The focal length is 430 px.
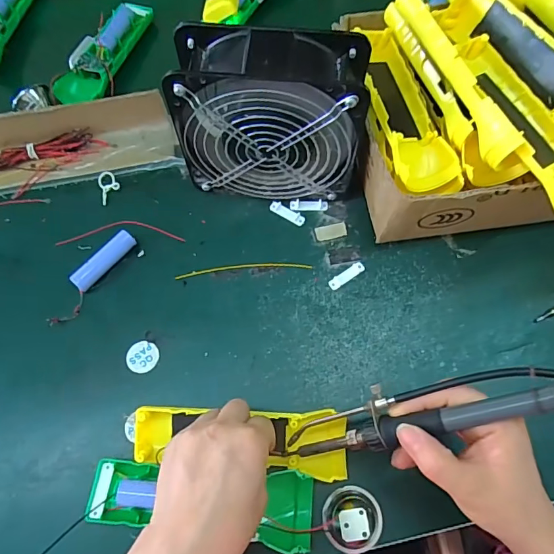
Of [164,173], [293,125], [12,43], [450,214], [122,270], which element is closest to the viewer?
[293,125]

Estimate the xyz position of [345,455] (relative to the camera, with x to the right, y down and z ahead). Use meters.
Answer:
(0.053, 0.140, 0.340)

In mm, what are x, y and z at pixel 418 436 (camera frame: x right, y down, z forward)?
(85, 96, 260)

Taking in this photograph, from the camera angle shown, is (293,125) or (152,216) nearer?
(293,125)

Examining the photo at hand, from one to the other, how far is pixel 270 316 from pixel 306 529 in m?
0.170

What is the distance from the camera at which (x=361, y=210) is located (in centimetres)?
42.7

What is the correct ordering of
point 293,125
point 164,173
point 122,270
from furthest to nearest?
point 164,173, point 122,270, point 293,125

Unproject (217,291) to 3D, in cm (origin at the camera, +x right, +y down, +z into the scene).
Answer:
(-5.5, 1.4, 40.1)

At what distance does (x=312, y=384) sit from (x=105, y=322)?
194 millimetres

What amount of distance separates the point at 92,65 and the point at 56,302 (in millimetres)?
281

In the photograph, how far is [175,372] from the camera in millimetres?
374

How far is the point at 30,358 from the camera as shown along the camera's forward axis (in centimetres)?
37.8

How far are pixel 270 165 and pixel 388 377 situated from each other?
0.691 feet

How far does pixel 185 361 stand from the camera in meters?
0.377

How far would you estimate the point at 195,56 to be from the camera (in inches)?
13.31

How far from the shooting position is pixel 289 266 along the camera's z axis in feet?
1.347

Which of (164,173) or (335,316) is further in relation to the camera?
(164,173)

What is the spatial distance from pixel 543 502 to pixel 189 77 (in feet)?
1.178

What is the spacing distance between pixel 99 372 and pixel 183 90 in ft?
0.794

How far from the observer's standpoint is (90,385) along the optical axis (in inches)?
14.60

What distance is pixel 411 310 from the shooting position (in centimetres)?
39.2

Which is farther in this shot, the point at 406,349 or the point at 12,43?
the point at 12,43

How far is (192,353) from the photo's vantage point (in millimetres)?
379
